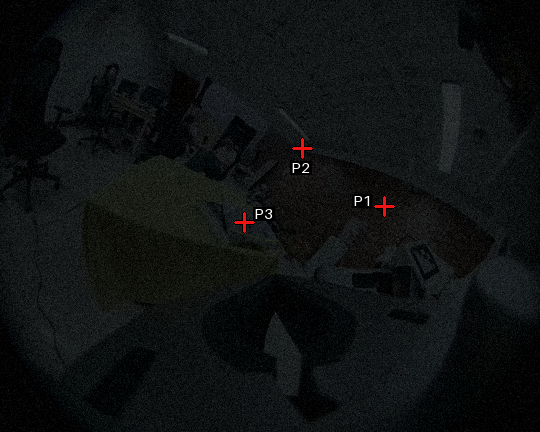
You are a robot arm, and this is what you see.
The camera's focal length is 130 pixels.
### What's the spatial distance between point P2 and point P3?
15.8 feet

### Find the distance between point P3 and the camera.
1.5 feet

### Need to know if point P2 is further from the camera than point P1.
yes

